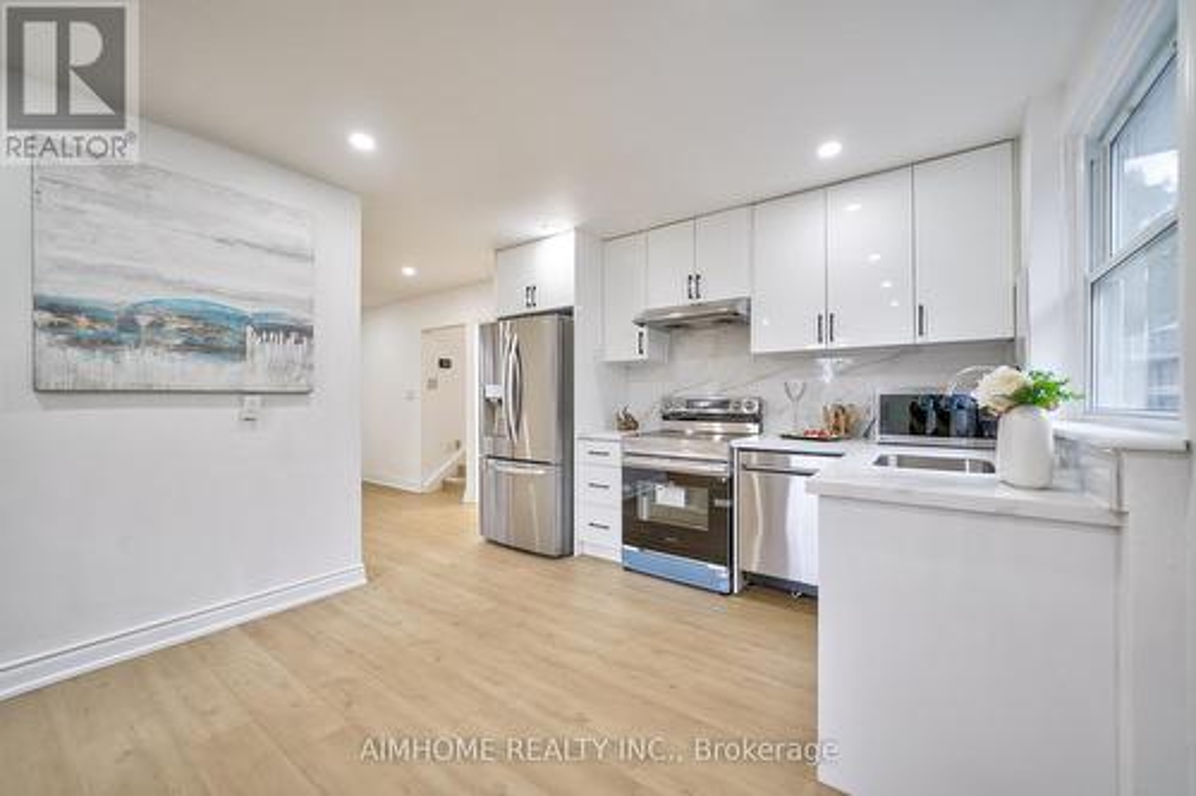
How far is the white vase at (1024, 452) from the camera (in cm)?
129.5
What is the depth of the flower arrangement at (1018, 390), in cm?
134.6
